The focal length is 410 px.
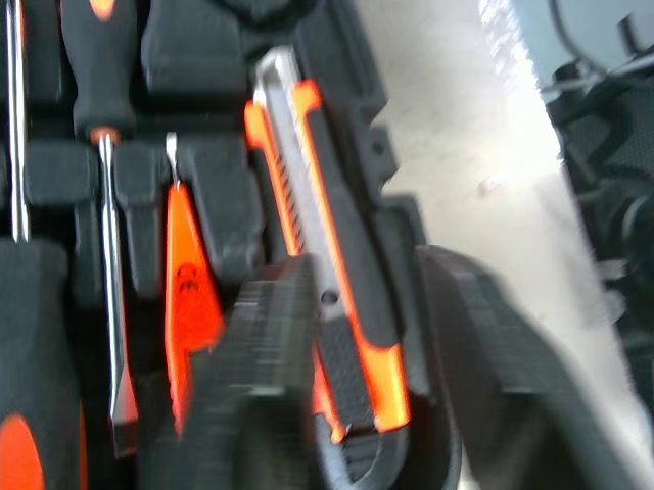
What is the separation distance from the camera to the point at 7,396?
0.300ft

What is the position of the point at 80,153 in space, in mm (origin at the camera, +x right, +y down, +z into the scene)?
(-73, -27, 118)

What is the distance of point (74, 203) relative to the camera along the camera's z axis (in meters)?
0.116

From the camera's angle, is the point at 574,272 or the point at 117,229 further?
the point at 574,272

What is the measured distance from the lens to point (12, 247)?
10.1 centimetres

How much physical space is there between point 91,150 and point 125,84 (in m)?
0.025

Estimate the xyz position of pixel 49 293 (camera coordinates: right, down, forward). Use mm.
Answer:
(-72, 12, 104)

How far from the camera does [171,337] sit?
114 mm

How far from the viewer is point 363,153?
0.462 ft

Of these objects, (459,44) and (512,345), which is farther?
(459,44)

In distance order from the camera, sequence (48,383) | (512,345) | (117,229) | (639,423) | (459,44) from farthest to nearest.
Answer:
(459,44) > (639,423) > (117,229) > (48,383) > (512,345)

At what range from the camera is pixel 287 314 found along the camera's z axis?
0.213 feet

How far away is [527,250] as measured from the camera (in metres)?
0.174

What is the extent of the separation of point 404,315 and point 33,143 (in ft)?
0.410

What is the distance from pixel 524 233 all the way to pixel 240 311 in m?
0.151

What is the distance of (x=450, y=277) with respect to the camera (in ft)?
0.250

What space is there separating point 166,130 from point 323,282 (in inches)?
2.97

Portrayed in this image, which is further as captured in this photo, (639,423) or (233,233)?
(639,423)

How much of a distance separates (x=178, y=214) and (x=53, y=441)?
0.217 ft

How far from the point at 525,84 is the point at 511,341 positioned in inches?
7.36

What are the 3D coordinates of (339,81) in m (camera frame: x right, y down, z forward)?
(0.005, -0.062, 0.150)

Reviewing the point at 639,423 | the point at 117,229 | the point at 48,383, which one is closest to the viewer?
the point at 48,383

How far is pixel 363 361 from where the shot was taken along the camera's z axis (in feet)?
0.421
